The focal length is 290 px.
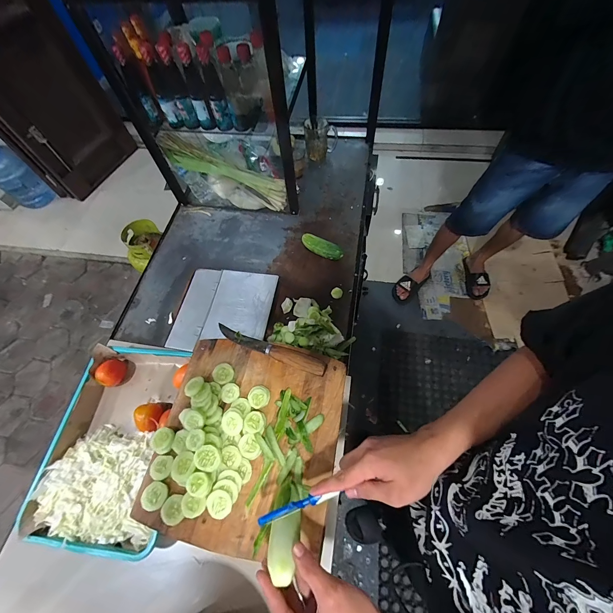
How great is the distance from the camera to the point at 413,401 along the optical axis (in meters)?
1.409

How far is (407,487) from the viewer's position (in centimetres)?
33.1

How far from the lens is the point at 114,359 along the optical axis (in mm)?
665

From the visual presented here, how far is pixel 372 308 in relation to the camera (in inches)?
63.23

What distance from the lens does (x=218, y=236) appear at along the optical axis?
2.846ft

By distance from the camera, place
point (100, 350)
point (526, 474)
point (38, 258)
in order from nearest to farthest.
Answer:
point (526, 474), point (100, 350), point (38, 258)

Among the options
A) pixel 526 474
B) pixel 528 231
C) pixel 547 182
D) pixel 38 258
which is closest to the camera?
pixel 526 474

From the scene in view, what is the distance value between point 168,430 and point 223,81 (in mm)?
680

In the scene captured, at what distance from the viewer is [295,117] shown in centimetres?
98.4

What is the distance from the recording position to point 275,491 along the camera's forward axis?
42.9 cm

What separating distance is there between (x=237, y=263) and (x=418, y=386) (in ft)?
3.596

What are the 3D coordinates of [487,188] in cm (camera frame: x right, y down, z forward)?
(72.4, -47.3, 117.0)

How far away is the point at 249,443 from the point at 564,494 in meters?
0.372

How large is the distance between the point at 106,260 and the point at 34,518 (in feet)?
6.152

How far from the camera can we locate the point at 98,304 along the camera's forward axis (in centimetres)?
188.8

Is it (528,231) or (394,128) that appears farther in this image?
(394,128)

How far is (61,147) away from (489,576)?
9.155ft

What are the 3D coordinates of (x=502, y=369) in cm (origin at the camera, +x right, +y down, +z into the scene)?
(25.9, 8.4, 38.6)

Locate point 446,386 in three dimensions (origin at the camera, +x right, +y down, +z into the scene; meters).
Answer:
(0.681, 0.389, 1.423)

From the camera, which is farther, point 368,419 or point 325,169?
point 368,419

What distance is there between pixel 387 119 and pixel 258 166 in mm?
1806

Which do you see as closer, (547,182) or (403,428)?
(547,182)

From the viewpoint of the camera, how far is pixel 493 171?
3.720 feet
